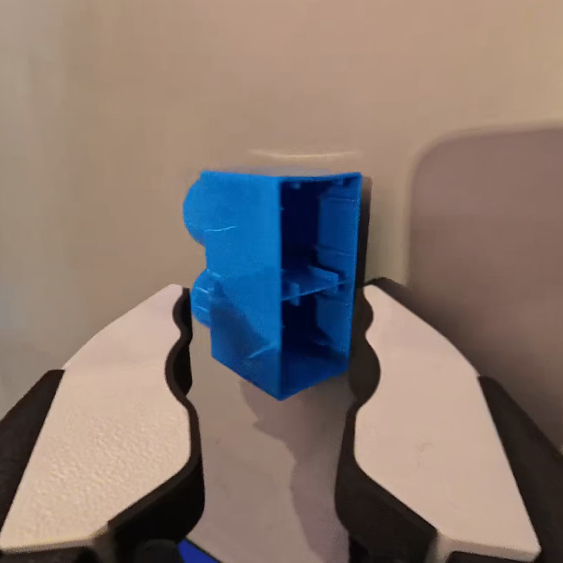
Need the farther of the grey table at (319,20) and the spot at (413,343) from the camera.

grey table at (319,20)

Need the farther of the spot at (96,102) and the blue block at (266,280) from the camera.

spot at (96,102)

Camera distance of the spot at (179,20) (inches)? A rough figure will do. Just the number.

6

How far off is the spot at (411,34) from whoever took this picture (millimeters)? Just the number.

125

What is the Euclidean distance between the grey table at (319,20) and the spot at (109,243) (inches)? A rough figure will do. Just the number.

5

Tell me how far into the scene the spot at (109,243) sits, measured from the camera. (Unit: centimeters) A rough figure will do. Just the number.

22

